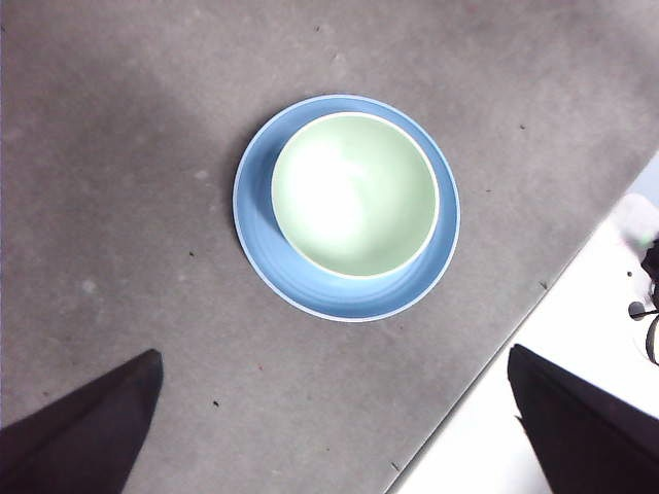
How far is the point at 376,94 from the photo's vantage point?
45.5 centimetres

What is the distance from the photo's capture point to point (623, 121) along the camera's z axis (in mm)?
510

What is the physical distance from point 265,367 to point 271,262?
0.286 feet

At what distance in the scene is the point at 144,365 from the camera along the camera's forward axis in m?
0.11

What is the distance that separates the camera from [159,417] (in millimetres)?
364

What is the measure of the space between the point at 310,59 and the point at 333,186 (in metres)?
0.13

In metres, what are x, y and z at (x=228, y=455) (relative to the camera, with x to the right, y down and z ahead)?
(-0.086, 0.164, 0.370)

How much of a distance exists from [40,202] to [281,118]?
205mm

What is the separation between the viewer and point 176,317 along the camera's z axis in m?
0.38

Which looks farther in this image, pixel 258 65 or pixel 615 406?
pixel 258 65

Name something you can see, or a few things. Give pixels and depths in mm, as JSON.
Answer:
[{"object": "bowl", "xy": [355, 195], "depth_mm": 422}, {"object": "plate", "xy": [310, 283], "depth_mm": 400}]

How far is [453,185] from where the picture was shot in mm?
427

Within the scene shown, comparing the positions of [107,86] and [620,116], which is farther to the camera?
[620,116]

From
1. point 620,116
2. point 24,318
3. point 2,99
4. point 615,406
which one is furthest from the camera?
point 620,116

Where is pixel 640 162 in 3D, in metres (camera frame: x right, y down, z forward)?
(0.327, -0.092, 0.506)

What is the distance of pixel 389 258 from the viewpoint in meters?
0.39

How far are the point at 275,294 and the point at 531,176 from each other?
284mm

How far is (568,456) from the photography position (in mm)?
95
